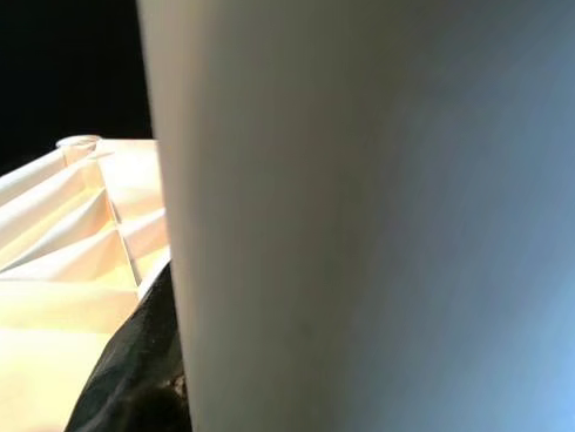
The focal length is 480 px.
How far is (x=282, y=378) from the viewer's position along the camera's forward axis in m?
0.06

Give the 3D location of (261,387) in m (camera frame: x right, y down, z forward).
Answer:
(-0.003, 0.023, 0.063)

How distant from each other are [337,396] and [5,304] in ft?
0.82

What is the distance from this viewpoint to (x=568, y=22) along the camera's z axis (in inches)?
1.71

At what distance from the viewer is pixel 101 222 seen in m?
0.36

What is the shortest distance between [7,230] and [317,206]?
0.35m

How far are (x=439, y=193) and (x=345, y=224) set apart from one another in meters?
0.01

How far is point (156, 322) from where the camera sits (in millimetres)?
70

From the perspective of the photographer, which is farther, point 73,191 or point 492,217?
point 73,191

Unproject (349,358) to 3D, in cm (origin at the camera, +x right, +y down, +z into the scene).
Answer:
(0.8, 1.8, 5.9)

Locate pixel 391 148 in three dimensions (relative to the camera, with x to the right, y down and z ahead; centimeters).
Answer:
(1.1, -0.7, 4.8)

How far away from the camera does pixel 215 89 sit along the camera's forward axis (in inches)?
2.03

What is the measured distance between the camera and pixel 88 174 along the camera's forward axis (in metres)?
0.43

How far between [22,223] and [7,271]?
0.304ft

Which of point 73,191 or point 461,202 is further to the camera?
point 73,191

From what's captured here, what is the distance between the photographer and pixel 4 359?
0.23 metres

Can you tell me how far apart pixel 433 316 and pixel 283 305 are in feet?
0.06

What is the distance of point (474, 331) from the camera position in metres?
0.06

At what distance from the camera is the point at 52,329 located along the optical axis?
0.812 feet
